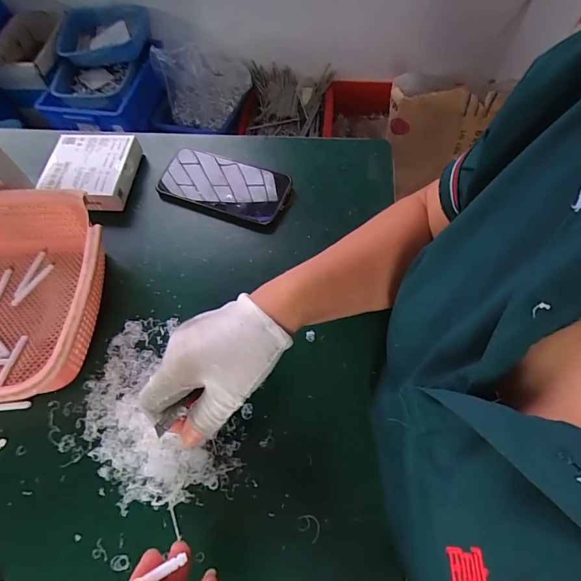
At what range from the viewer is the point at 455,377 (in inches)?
8.06

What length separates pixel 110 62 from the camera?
1.18 meters

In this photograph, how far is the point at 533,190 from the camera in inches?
7.57

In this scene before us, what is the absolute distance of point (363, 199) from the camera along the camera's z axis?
47.0cm

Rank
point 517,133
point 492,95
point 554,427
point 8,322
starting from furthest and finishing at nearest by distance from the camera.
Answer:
point 492,95
point 8,322
point 517,133
point 554,427

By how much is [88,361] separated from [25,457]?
0.10 m

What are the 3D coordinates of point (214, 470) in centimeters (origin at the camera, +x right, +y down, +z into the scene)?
(-6.6, 15.8, 33.4)

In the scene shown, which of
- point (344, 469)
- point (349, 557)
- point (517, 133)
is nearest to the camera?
point (517, 133)

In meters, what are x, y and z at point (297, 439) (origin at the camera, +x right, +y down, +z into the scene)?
(0.006, 0.136, 0.348)

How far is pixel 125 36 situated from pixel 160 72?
0.516 feet

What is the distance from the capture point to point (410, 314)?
0.26 m

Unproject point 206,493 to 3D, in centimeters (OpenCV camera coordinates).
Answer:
(-7.2, 17.5, 32.8)

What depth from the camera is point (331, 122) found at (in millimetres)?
1408

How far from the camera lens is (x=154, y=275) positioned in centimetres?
42.6

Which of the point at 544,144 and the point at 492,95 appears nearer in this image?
the point at 544,144

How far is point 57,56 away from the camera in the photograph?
1126 millimetres

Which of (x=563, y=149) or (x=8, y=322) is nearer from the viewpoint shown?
(x=563, y=149)

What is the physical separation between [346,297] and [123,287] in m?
0.25

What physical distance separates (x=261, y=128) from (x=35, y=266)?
3.416 ft

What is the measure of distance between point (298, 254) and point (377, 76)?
1273 mm

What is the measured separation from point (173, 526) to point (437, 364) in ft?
0.86

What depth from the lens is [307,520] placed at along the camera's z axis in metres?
0.32

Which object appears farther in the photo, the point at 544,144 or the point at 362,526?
the point at 362,526
